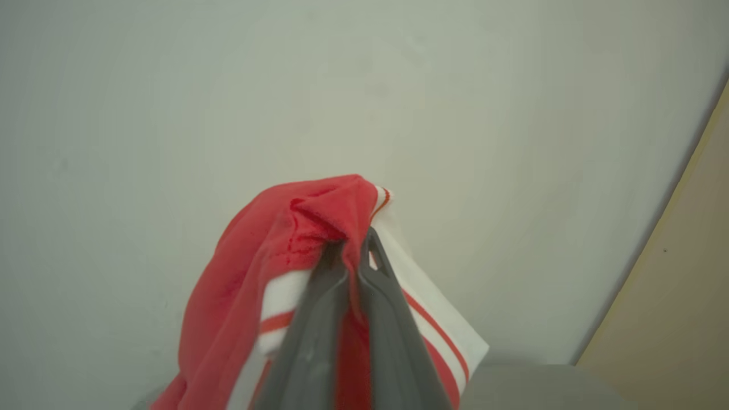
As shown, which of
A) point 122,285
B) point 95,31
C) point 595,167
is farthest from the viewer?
point 595,167

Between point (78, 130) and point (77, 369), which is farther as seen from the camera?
point (77, 369)

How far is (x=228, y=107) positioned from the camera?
411mm

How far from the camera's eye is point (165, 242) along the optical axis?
453 mm

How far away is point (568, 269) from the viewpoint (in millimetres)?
659

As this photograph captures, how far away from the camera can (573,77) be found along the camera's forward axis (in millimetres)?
486

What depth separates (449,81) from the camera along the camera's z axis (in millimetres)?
452

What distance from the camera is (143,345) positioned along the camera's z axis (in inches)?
19.73

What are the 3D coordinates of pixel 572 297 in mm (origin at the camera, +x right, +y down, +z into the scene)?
(547, 183, 708)

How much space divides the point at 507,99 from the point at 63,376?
0.959 metres

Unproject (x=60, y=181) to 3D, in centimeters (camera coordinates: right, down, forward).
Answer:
(-45.0, -6.8, 38.7)

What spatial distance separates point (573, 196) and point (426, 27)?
461 millimetres

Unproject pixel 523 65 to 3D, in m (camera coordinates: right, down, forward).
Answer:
(0.274, -0.279, 0.462)

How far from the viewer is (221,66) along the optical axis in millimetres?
390

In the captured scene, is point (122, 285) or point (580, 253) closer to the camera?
point (122, 285)

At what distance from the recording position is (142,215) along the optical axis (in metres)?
0.431

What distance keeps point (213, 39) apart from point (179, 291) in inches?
16.20

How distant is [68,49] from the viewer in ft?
1.115

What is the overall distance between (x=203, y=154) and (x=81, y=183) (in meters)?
0.182

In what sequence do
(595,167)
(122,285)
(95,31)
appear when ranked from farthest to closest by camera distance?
(595,167) → (122,285) → (95,31)

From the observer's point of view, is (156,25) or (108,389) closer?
(156,25)

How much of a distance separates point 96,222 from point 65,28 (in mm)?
269

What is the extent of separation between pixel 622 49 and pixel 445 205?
1.312 ft
